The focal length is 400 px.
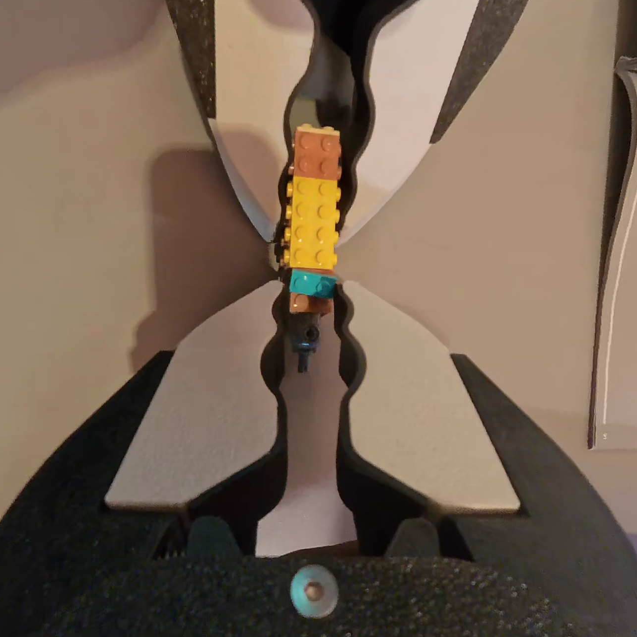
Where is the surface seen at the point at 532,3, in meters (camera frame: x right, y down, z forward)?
(0.101, -0.149, 0.190)

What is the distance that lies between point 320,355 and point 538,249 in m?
0.120

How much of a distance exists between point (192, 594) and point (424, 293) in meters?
0.161

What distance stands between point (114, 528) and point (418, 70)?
0.439ft

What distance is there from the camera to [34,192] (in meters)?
0.155

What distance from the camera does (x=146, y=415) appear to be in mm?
78

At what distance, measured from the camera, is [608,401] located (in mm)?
209

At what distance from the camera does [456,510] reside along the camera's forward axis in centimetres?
6.4

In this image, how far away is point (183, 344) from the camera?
0.097 meters

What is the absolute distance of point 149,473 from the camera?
6.7 cm

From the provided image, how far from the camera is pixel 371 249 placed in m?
0.183

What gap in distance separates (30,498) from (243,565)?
0.123 ft

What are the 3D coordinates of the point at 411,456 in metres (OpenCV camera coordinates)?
(0.017, 0.025, 0.072)

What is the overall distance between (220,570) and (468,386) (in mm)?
60

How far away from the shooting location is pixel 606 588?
0.055 m

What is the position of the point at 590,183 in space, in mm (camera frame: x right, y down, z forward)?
(136, -68, 201)

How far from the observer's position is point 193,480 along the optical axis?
6.6 centimetres
